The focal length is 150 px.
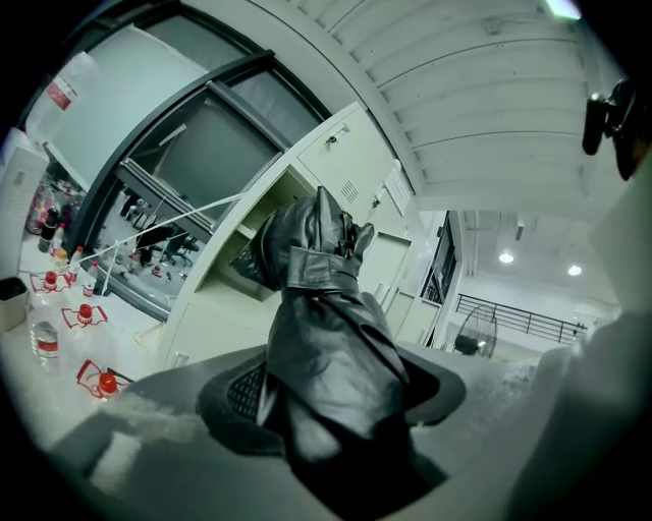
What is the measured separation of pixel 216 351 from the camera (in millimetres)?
327

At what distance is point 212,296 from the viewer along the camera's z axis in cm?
34.1

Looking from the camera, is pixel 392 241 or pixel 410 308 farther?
pixel 410 308

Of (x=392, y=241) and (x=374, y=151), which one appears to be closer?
(x=392, y=241)

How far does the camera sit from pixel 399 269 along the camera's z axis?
37.2 centimetres

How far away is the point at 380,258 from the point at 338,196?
250mm

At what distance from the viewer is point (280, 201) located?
28.02 inches

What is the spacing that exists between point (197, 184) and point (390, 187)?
117.2cm

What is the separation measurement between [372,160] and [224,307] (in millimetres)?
731

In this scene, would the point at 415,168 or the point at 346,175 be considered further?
the point at 415,168

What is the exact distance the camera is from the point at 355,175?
515mm

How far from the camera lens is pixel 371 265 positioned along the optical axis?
1.357 ft

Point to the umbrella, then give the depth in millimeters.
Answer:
(326,347), 76 millimeters

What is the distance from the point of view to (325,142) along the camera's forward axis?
1.396ft

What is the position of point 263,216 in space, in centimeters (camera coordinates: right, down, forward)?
(-32.5, -22.9, 71.6)

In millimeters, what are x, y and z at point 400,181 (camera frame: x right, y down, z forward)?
(366, -408, 684)

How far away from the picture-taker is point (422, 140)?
105.2cm

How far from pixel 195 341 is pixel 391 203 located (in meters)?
0.88
